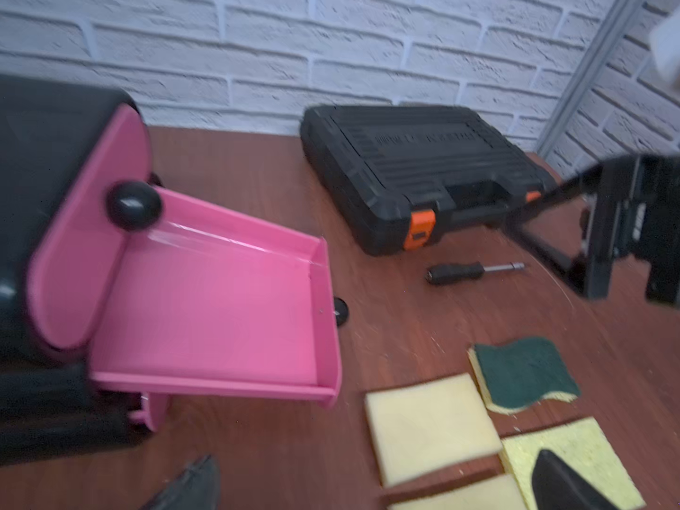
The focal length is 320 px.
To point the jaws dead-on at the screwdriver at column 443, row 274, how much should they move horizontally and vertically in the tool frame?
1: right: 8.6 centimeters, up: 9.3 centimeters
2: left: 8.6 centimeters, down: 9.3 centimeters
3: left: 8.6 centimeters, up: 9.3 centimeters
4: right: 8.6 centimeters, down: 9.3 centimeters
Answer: 4
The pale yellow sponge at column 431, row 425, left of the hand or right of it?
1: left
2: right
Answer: 2
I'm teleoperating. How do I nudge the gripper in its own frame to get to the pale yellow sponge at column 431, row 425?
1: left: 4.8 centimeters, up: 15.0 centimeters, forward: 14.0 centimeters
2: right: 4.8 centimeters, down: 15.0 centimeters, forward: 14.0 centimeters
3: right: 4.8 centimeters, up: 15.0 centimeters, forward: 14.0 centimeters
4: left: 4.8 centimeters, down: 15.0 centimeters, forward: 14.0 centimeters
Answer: 2
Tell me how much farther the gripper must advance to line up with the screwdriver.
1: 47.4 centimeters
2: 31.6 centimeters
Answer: 2
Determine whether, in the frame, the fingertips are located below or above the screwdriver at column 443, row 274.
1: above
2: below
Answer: 2
